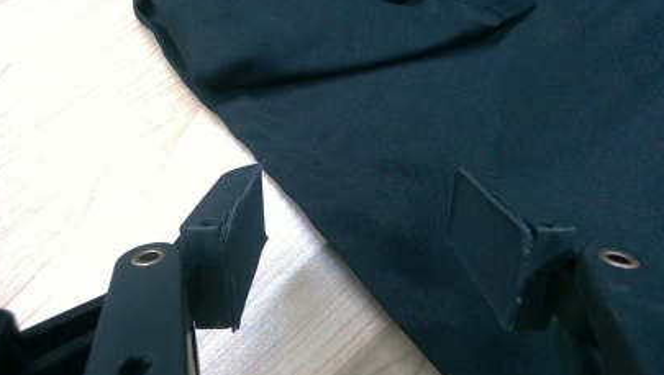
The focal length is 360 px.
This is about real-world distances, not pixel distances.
How far does the point at <651, 15> sit from the point at <258, 176>? Use a full sentence.
=> The distance separating the point at <258, 176> and the point at <651, 15> is roughly 196 mm.
How far does the point at <172, 202> lie from the point of view of this shot? Tell me briefly.
=> The point at <172, 202> is at a depth of 138 mm.
Using depth, how far is the point at <172, 202> from the point at <500, 339>? Use a full sentence.
=> The segment joining the point at <172, 202> and the point at <500, 339> has a length of 124 mm.
Along the viewing direction, how far away is the point at <651, 15>? Use a full sentence.
=> The point at <651, 15> has a depth from the camera of 165 mm.
What's the camera's distance to the point at <500, 339>? Tell me briefly.
=> The depth of the point at <500, 339> is 107 mm.
In this picture, how far from the camera is the point at <179, 126>? Use a full sentence.
=> The camera is separated from the point at <179, 126> by 155 mm.
Are the camera and the point at <579, 81> more than 200 mm apart?
=> no
Which is at less depth: the point at <551, 64> or the point at <258, 176>? Use a full sentence.
=> Checking the point at <551, 64> against the point at <258, 176>, the one with less depth is the point at <258, 176>.
